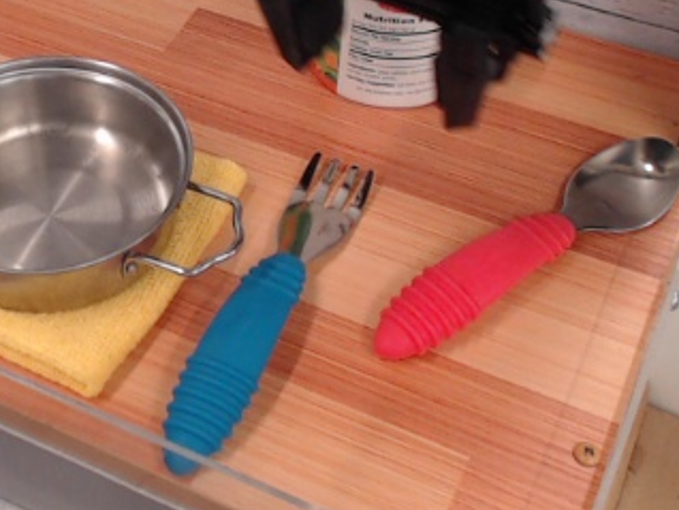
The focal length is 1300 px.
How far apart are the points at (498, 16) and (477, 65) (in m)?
0.015
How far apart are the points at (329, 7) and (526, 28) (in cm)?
8.1
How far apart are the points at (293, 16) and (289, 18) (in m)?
0.002
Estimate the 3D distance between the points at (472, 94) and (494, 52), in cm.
1.7
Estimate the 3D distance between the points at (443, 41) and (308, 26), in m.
0.059
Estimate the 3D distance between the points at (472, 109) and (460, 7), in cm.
3.6
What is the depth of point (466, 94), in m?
0.376
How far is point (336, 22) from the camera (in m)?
0.427
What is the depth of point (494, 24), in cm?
35.4
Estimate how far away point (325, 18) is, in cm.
41.9
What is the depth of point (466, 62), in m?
0.363
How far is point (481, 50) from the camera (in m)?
0.356
